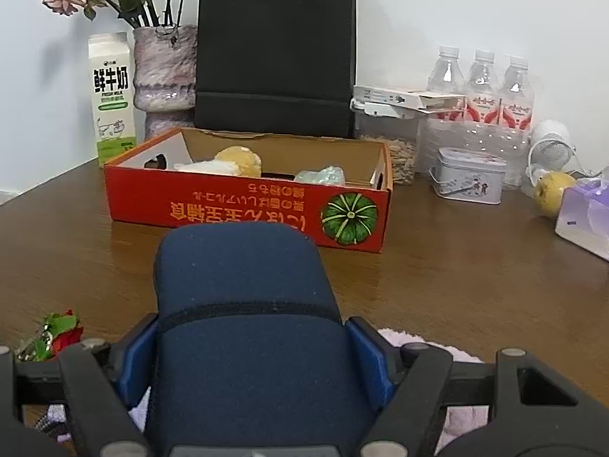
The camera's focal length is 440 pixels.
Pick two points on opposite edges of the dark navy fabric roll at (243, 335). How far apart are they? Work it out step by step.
Physical size: about 5.4 cm
Endpoints: (158, 335), (347, 335)
Size in the image = 347 - 158 = 189 px
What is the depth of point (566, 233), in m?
0.481
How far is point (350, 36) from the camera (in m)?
0.593
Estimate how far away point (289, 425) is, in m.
0.095
